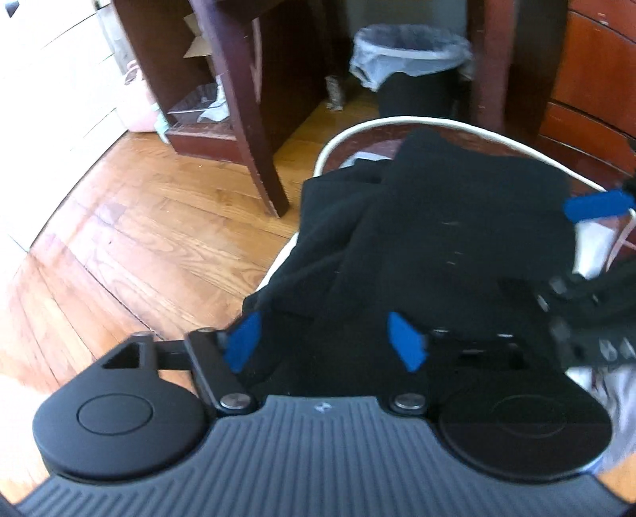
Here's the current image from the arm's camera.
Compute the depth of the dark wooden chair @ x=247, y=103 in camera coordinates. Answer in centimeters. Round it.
42 cm

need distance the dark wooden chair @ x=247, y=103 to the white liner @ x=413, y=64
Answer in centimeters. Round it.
33 cm

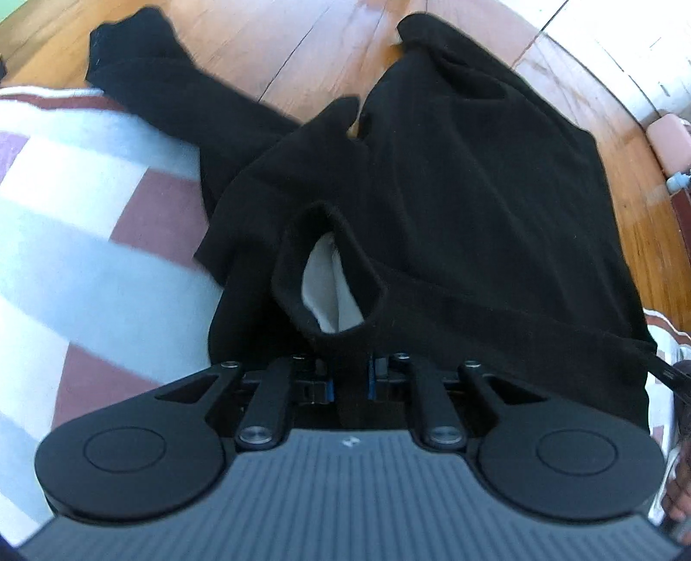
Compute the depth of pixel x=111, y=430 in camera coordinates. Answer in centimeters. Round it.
6 cm

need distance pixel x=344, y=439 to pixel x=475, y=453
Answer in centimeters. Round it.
3 cm

